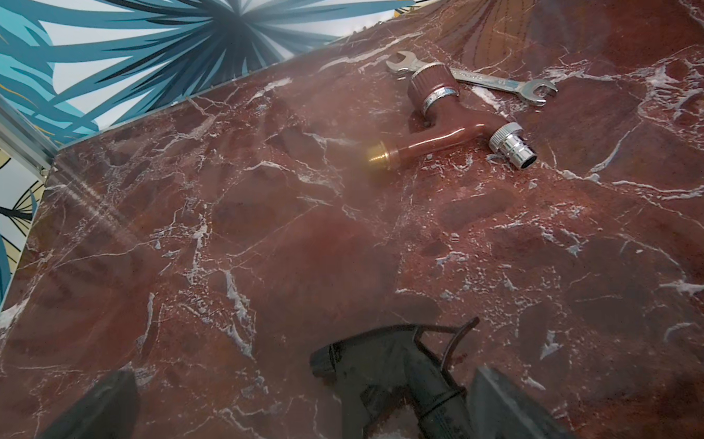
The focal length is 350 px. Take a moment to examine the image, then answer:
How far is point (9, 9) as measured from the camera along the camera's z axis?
296mm

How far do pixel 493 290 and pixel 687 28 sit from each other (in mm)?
284

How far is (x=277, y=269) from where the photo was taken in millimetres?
262

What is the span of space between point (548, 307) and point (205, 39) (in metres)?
0.411

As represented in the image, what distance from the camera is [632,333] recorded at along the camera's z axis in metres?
0.215

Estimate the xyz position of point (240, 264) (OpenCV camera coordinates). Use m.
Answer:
(-0.088, 0.032, 0.268)

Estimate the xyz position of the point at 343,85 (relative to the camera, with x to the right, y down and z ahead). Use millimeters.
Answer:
(-10, -133, 359)

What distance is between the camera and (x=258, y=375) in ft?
0.742

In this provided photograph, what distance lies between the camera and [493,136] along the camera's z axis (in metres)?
0.272

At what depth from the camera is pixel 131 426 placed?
219 millimetres

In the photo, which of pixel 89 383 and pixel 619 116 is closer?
pixel 89 383

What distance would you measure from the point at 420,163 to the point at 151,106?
361 mm

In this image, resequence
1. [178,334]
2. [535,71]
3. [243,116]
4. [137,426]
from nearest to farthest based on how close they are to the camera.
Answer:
[137,426], [178,334], [535,71], [243,116]

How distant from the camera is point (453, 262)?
0.247 metres

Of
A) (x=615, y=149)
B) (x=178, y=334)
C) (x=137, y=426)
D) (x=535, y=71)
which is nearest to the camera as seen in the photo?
(x=137, y=426)

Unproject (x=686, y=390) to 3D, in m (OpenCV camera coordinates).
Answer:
(0.156, 0.075, 0.201)

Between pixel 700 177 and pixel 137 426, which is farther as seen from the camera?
pixel 700 177

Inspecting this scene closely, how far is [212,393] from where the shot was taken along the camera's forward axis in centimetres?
22.4

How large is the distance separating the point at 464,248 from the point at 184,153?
281 millimetres

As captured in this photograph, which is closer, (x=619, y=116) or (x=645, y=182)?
(x=645, y=182)

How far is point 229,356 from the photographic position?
0.234 meters

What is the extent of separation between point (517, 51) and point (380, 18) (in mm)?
177

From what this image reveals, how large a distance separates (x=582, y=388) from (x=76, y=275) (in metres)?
0.371
